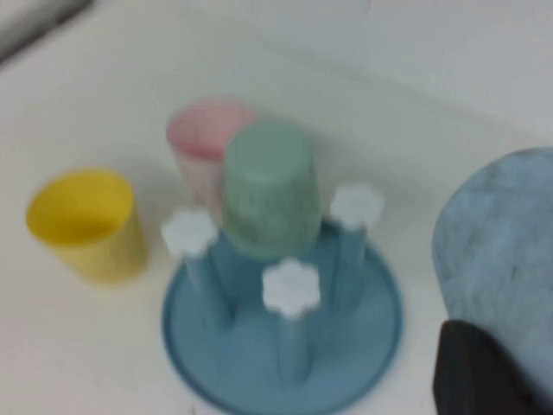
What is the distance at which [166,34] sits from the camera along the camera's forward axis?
0.662 meters

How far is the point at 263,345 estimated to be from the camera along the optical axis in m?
0.407

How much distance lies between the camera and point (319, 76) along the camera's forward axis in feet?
1.993

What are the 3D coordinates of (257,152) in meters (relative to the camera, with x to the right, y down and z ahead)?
(-0.011, -0.043, 0.340)

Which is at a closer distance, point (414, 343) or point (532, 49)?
point (414, 343)

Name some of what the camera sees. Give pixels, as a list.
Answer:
- light blue speckled cup (501, 251)

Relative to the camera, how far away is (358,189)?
1.059ft

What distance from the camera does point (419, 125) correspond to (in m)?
0.556

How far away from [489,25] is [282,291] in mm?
351

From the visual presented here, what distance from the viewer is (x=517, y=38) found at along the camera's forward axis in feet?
1.559

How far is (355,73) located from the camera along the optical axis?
60.6 cm

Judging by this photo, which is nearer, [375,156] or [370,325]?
[370,325]

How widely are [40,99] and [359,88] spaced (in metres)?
0.360

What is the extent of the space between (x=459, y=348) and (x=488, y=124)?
505 millimetres

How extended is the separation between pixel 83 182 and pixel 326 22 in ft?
1.058

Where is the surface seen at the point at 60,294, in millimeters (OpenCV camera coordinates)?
(-179, 63, 441)

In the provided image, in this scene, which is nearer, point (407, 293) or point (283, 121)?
point (407, 293)

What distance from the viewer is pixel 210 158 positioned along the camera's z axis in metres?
0.498
